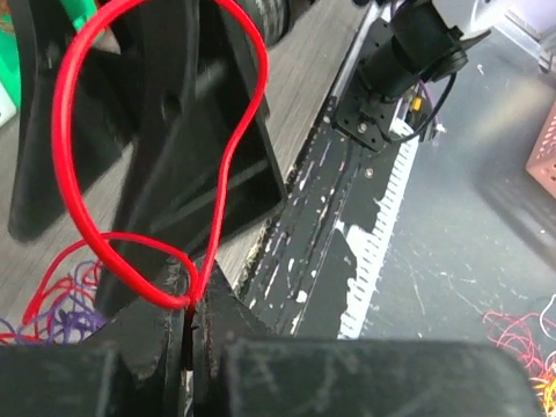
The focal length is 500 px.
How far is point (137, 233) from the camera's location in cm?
16.2

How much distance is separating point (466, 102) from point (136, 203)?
663 mm

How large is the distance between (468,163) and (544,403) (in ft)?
0.95

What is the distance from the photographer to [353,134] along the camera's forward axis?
60.6 centimetres

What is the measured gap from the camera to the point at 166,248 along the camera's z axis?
170 mm

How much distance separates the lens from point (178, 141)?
15.3 centimetres

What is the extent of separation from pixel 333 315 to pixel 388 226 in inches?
5.28

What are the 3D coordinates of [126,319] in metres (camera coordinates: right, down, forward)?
(-0.029, 0.021, 0.091)

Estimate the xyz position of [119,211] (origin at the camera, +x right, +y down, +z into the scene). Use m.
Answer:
(-0.053, 0.001, 0.161)

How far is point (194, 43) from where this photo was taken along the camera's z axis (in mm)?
137

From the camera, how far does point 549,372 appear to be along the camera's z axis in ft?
2.06

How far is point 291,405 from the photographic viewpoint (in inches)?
1.30

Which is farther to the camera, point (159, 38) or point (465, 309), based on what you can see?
point (465, 309)

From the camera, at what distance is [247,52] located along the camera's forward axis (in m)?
0.15

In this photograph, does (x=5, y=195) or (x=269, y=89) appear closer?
(x=5, y=195)

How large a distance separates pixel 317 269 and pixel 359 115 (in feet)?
0.67

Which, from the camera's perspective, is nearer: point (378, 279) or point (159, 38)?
point (159, 38)

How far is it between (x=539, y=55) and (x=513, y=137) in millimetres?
192

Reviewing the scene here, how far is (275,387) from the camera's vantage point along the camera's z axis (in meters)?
0.03

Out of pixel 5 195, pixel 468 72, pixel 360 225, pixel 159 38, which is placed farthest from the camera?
pixel 468 72

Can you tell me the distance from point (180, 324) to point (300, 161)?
0.48 m

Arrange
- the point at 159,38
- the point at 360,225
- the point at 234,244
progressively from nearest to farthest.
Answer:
the point at 159,38 → the point at 234,244 → the point at 360,225

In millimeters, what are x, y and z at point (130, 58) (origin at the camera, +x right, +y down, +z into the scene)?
(-61, -62, 200)
